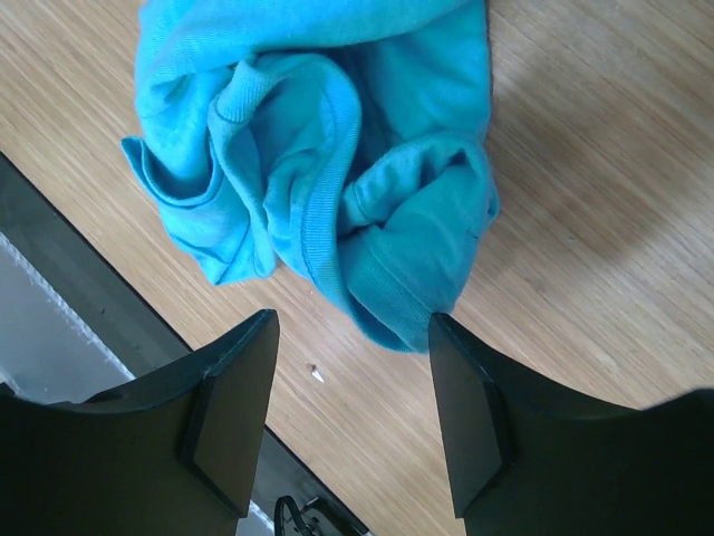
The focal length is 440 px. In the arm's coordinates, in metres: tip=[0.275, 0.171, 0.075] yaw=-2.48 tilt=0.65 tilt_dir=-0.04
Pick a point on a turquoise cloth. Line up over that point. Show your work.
Turquoise cloth: pixel (314, 128)
Where the gripper would land: (368, 303)
Error right in the picture ≈ -0.037 m
Error up in the picture ≈ 0.055 m
Picture right, in the arm's axes = (cos(yaw), sin(yaw)) = (cos(-2.48), sin(-2.48)) = (-0.789, -0.614)
Picture up, in the arm's axes = (-sin(yaw), cos(yaw)) = (0.614, -0.789)
Move = error right × picture right + error up × picture up = -0.037 × (-0.789, -0.614) + 0.055 × (0.614, -0.789) = (0.063, -0.021) m
New position = tip + move = (0.275, 0.171) + (0.063, -0.021) = (0.338, 0.150) m
Length of the move = √(0.063² + (-0.021)²) = 0.066 m
Lined up already (within 0.02 m)? 0.066 ≥ 0.02, so no
